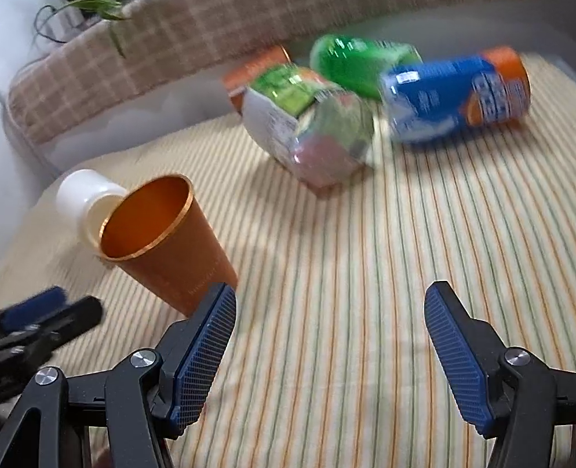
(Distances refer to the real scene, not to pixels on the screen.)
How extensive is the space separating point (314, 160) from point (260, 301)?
111 millimetres

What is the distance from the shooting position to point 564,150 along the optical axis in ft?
0.732

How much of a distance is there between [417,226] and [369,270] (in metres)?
0.048

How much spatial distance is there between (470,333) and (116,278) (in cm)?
31.4

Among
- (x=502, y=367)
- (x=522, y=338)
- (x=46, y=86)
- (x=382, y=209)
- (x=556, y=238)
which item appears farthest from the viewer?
(x=46, y=86)

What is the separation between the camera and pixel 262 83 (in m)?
0.287

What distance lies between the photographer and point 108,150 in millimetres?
574

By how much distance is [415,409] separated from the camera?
0.162 meters

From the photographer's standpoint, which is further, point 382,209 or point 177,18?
point 177,18

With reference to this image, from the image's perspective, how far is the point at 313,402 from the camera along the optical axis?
0.185 m

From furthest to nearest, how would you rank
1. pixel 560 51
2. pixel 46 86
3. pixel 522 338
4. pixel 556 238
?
pixel 46 86 > pixel 560 51 > pixel 556 238 > pixel 522 338

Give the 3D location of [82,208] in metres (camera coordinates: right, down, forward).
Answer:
(-0.190, -0.018, 0.289)

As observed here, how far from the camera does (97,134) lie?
0.554 meters

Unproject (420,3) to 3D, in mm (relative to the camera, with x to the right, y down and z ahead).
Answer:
(159, -283, 350)

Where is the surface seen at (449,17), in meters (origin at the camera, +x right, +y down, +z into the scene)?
(0.200, -0.272, 0.356)

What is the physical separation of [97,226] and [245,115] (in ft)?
0.567

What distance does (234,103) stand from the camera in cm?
41.0

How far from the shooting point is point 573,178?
204 millimetres

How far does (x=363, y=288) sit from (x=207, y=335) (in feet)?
0.483

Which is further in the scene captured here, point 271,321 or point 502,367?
point 271,321

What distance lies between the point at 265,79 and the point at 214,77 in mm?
215

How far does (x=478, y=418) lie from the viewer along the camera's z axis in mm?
64

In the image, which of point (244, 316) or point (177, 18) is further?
point (177, 18)
